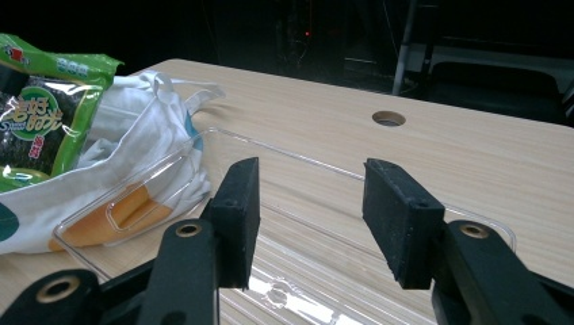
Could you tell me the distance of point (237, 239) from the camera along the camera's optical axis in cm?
7.3

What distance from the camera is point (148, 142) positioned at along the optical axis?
0.250 m

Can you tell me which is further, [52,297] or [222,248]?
[222,248]

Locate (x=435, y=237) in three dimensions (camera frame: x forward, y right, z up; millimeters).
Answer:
(72, 37, -19)

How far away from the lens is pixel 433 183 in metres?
0.330

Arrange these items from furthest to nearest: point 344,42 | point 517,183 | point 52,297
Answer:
point 344,42, point 517,183, point 52,297

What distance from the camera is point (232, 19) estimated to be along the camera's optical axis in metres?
1.529

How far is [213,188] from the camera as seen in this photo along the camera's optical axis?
13.05 inches

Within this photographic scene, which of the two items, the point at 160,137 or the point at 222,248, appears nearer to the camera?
the point at 222,248

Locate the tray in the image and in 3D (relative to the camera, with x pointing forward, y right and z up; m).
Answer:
(268, 148), at (0.395, -0.024, 0.019)

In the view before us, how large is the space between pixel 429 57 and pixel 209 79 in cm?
71.7

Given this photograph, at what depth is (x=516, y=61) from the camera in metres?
1.105

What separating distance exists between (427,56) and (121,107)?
0.907 metres

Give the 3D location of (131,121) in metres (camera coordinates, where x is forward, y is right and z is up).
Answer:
(0.352, -0.186, 0.049)

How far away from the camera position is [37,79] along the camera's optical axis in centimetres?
27.6

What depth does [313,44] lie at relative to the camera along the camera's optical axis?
1780 mm

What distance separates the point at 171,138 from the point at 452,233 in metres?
0.252

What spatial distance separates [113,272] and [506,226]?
0.355m
